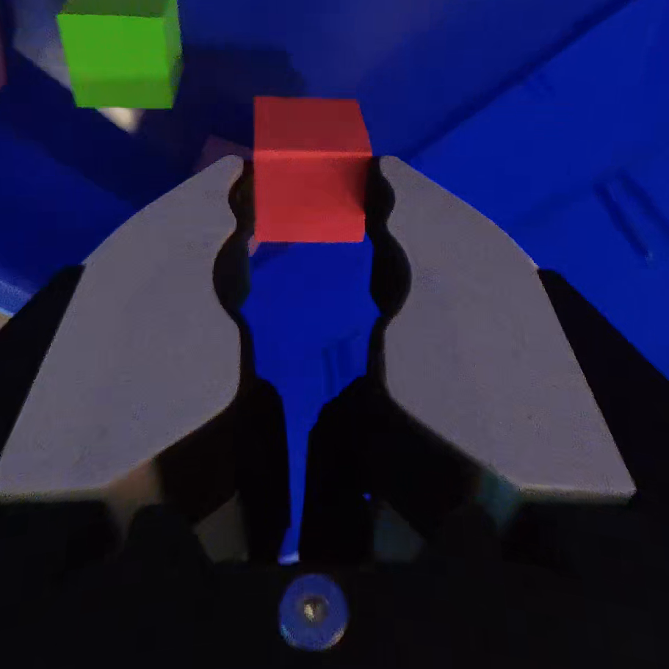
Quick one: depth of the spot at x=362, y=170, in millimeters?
123 mm.
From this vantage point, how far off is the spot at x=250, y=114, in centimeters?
17.5 cm.
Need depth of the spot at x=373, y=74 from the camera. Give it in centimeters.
16.9 cm.
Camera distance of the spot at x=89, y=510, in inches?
2.6 in.
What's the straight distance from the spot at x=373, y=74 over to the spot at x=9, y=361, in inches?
5.3 in.
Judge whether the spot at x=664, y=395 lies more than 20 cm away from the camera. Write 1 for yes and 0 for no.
0
